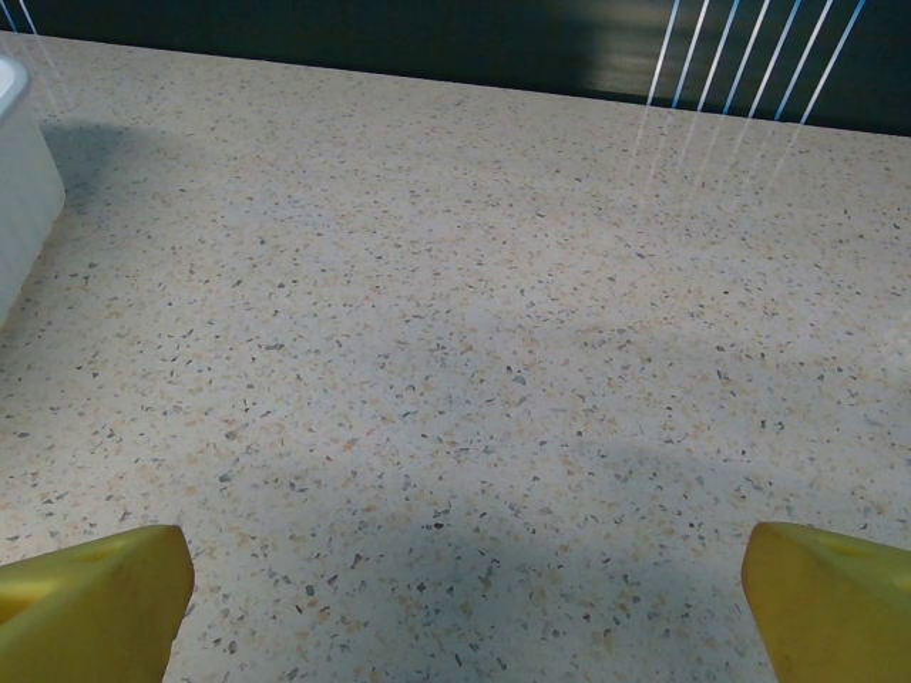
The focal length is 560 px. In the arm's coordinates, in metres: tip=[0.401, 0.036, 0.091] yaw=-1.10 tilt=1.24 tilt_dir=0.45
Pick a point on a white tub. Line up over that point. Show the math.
White tub: pixel (30, 178)
Where the gripper would land: below the picture
Offset right in the picture ≈ -0.192 m
Offset up in the picture ≈ 0.187 m
Picture right, in the arm's axes = (cos(yaw), sin(yaw)) = (cos(-1.10), sin(-1.10)) = (0.454, -0.891)
Picture up, in the arm's axes = (-sin(yaw), cos(yaw)) = (0.891, 0.454)
Move = offset right × picture right + offset up × picture up = -0.192 × (0.454, -0.891) + 0.187 × (0.891, 0.454) = (0.079, 0.256) m
Target = tip + move = (0.401, 0.036) + (0.079, 0.256) = (0.480, 0.292) m
Distance to move = √(0.079² + 0.256²) = 0.268 m
Already lined up (within 0.02 m)? 0.268 ≥ 0.02, so no
